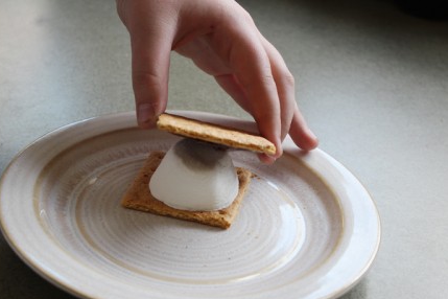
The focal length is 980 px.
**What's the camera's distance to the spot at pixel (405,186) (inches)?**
24.7

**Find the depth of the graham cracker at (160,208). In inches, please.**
21.5

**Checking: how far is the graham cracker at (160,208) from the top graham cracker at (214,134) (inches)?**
2.3

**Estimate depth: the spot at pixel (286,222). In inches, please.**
21.8

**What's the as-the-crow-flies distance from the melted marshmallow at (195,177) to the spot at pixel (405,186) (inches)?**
6.1

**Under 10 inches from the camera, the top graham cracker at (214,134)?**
nope

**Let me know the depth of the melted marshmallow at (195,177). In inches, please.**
21.8

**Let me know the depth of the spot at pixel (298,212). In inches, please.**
22.2

